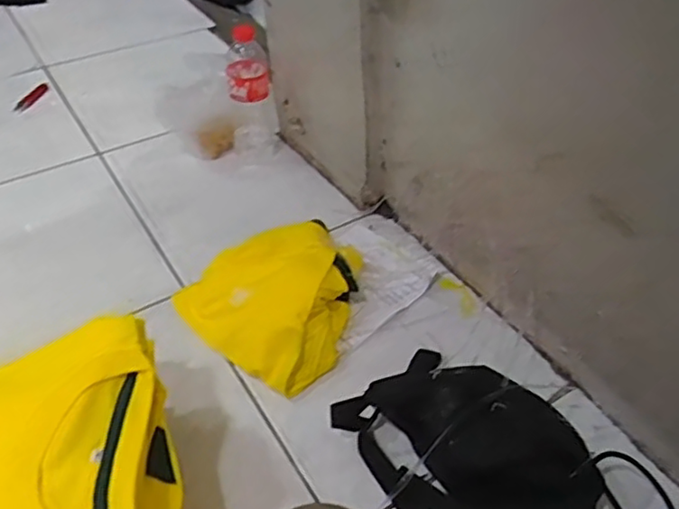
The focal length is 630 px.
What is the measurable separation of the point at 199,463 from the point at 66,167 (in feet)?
2.235

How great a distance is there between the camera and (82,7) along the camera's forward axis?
1763mm

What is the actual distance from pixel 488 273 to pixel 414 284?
103 millimetres

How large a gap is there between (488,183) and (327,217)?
0.325m

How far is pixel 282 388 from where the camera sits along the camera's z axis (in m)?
0.737

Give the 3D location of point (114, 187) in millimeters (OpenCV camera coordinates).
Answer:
(-379, -113, 1076)

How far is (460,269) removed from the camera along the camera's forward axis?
86.0cm

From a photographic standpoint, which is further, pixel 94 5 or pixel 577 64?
pixel 94 5

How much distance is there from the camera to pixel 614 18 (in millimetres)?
400

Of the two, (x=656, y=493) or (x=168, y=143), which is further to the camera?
(x=168, y=143)

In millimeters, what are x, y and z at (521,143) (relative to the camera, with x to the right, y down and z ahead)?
(192, -118, 655)

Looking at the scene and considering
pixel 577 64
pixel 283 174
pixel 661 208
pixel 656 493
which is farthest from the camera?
pixel 283 174

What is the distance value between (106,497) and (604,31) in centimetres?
50.4

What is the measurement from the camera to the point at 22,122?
1.279m

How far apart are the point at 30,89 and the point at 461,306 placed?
1.071m

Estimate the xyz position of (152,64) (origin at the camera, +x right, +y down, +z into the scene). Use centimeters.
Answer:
(-41.7, -42.4, 142.0)

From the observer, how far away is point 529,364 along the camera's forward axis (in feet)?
2.516

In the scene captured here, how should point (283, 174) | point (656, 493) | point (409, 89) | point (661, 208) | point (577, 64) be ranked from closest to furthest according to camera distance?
point (577, 64)
point (661, 208)
point (656, 493)
point (409, 89)
point (283, 174)

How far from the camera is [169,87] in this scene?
1.052 m

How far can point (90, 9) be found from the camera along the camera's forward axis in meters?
1.760

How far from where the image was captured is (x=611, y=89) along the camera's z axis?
18.93 inches

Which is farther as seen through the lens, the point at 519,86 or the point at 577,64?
the point at 519,86

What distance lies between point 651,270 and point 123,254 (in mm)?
713
